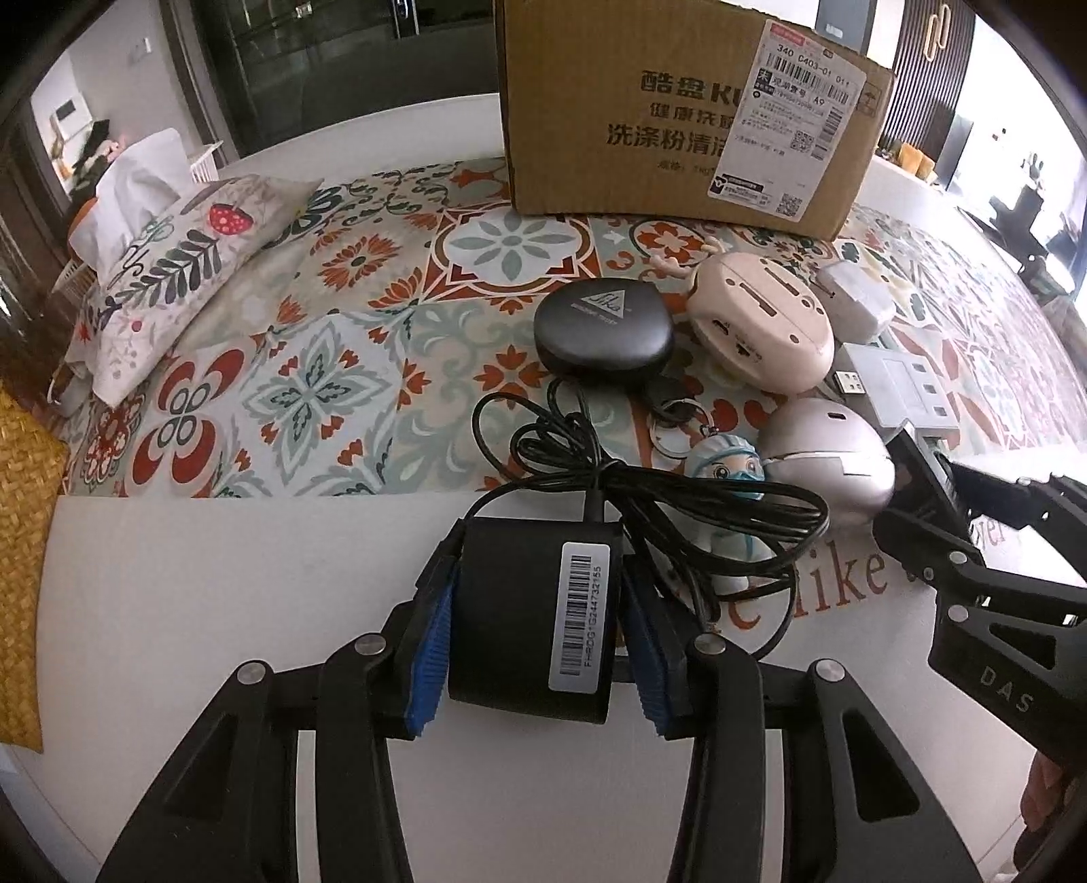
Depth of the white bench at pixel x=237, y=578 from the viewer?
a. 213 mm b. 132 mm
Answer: b
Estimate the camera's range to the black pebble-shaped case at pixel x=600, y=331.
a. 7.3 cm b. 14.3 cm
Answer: b
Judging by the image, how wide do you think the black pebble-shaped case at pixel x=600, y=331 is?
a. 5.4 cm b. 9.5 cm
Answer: a
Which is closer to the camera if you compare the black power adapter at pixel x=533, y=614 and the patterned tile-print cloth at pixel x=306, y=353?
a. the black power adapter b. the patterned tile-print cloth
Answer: a
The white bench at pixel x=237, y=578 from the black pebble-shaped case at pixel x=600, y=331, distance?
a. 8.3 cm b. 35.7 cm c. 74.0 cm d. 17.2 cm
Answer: d
